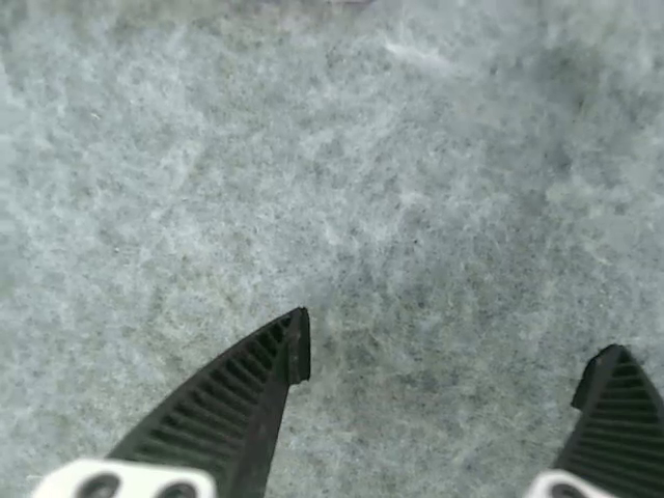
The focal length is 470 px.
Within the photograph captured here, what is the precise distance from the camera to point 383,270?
0.135 metres

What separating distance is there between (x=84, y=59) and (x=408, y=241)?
3.97 inches

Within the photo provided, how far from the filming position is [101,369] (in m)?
0.131

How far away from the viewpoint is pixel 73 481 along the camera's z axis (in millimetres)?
70

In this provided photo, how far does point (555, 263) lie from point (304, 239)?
0.243 feet

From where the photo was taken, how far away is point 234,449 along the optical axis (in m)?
0.082

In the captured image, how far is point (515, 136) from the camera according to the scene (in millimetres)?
134

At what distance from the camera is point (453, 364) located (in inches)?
5.44

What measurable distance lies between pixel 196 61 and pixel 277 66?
22mm

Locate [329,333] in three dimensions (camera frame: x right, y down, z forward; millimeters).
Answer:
(-4, 24, 135)

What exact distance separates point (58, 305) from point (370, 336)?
0.286 feet

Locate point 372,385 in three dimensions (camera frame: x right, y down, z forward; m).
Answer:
(0.009, 0.040, 0.137)

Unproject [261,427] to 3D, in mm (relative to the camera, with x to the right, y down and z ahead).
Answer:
(-16, 35, 93)

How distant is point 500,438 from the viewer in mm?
141

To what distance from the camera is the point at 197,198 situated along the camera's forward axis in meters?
0.130

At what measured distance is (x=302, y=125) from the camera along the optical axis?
0.130 meters

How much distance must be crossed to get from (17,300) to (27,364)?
0.71 inches

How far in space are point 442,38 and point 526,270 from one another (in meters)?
0.070
